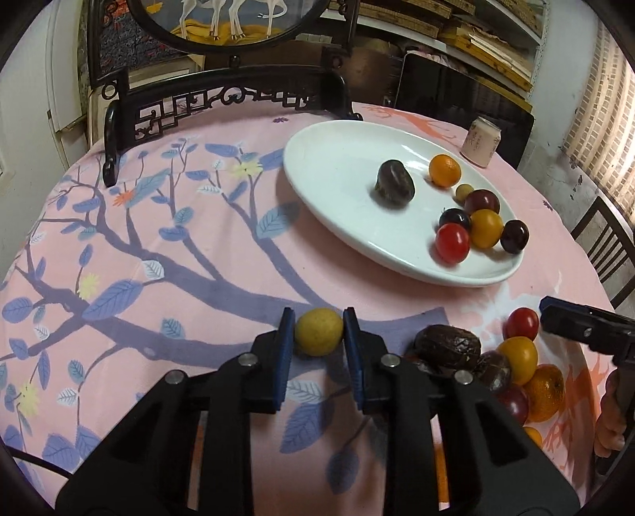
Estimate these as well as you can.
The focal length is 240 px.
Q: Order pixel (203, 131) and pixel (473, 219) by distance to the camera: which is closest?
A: pixel (473, 219)
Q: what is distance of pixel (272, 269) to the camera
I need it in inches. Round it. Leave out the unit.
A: 6
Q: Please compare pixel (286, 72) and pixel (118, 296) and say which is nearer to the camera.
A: pixel (118, 296)
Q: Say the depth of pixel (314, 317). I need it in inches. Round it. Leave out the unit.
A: 4
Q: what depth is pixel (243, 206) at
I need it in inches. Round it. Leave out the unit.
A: 8
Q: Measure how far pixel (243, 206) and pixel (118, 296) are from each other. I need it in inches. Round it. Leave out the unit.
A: 5
